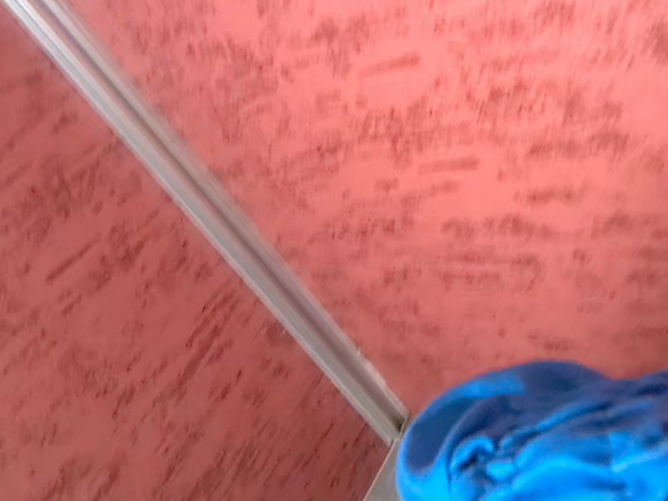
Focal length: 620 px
Q: Could you estimate how far the surface at (468, 304) is from the camera?
Options: 61.1cm | 185.8cm | 106.5cm | 324.0cm
A: 61.1cm
Q: Which sits closer to the camera, the surface at (107, 422) or the surface at (650, 129), in this frame?
Options: the surface at (107, 422) | the surface at (650, 129)
A: the surface at (650, 129)
Q: Let me know the depth of the surface at (390, 349).
Options: 39.1cm | 79.1cm
A: 79.1cm
Q: Of the surface at (55, 51) and the surface at (613, 30), which has the smaller depth?
Options: the surface at (613, 30) | the surface at (55, 51)
A: the surface at (613, 30)
Q: Depth estimate for the surface at (348, 280), please.
Options: 48.9cm | 72.6cm | 32.9cm
A: 72.6cm
Q: How far is the surface at (390, 349) away from the surface at (613, 30)?
Options: 195.4cm | 102.1cm | 373.7cm | 53.4cm
A: 53.4cm
